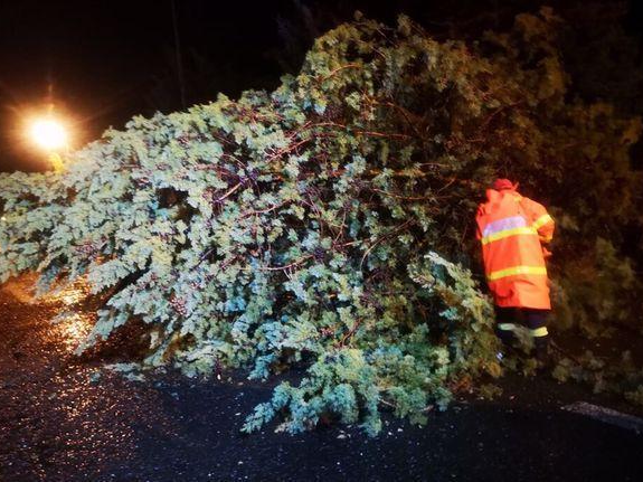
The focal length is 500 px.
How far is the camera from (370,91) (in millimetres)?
4546

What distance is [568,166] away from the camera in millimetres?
4978

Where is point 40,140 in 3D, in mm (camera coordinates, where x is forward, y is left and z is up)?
(9476, 5390, 1932)

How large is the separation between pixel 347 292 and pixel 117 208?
2115 mm

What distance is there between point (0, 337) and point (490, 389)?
520 cm

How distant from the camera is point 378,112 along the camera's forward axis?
457 centimetres

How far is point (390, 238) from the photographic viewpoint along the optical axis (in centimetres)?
440

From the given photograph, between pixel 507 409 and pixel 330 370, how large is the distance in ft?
4.17

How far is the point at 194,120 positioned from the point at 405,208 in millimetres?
2023

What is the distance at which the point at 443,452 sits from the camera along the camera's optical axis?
3.13 m

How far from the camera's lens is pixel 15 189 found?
431 cm

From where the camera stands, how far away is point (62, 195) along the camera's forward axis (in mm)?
4377

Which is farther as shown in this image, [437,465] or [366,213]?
[366,213]

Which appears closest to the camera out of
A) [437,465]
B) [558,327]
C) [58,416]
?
[437,465]

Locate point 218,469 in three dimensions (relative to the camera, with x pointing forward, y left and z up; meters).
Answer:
(3.12, 0.65, -1.43)

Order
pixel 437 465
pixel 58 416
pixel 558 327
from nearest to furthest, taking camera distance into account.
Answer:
pixel 437 465 < pixel 58 416 < pixel 558 327

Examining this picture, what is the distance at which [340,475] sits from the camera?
299 centimetres

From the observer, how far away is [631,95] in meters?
5.79

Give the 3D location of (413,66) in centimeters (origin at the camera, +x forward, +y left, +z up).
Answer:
(465, -85, 162)

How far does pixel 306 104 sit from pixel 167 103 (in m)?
9.01

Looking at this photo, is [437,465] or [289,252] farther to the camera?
[289,252]

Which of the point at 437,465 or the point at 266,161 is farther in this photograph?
the point at 266,161

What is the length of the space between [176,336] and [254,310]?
769 mm
